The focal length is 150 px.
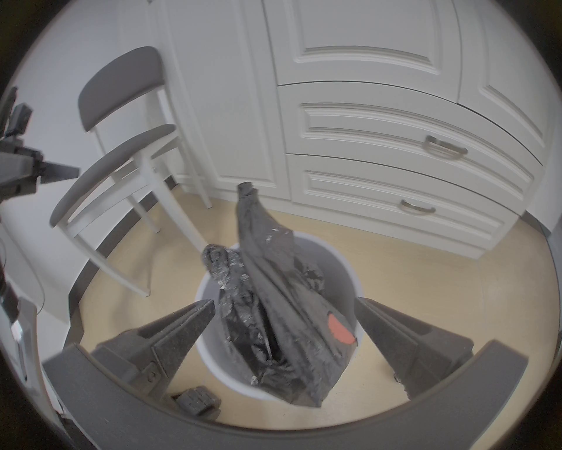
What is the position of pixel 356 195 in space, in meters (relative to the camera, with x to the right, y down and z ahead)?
(0.226, -0.090, 0.416)

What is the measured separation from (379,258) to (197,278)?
623mm

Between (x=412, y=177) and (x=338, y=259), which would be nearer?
(x=338, y=259)

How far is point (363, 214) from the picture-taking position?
44.8 cm

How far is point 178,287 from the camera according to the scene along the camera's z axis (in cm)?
45.6

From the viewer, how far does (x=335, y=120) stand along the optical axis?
0.291 m

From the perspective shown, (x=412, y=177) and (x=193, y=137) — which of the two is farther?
(x=193, y=137)

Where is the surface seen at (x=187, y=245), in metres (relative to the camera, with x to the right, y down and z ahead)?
(-0.409, 0.086, 0.592)

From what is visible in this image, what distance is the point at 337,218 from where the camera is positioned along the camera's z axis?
0.525 metres

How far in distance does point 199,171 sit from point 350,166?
2.151ft

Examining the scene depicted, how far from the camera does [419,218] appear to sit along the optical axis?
358 millimetres

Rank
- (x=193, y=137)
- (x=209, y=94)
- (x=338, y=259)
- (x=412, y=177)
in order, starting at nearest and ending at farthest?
(x=338, y=259)
(x=412, y=177)
(x=209, y=94)
(x=193, y=137)

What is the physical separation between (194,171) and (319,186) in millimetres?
539

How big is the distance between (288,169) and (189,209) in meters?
0.631

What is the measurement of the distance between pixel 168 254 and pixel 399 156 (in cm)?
88.5

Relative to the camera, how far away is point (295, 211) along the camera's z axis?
1.949 ft

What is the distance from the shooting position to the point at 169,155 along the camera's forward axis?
0.672 meters

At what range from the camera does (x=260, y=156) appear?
46.0cm

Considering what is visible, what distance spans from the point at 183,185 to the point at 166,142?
59.7 centimetres

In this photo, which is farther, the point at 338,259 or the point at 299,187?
the point at 299,187

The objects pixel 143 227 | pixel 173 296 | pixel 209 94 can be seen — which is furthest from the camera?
pixel 143 227

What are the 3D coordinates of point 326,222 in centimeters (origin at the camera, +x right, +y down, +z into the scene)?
(17.5, -1.1, 56.4)

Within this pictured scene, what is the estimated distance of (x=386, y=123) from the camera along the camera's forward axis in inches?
9.56
